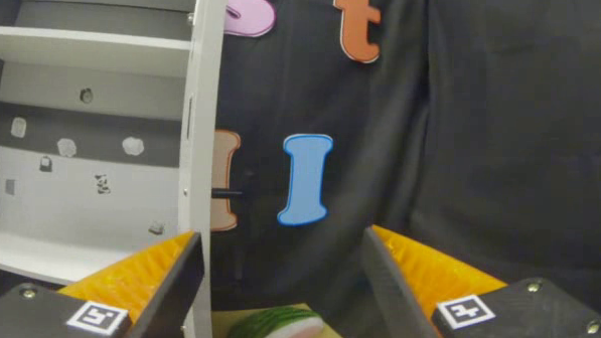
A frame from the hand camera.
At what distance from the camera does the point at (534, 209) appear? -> 73.6 cm or so.
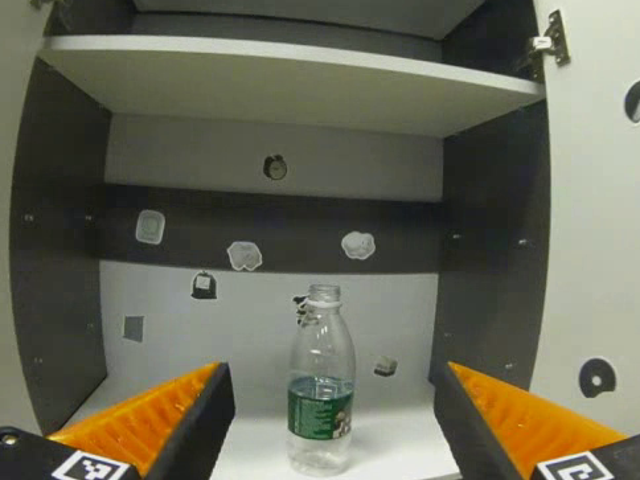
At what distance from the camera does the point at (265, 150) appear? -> 55.1 cm or so.
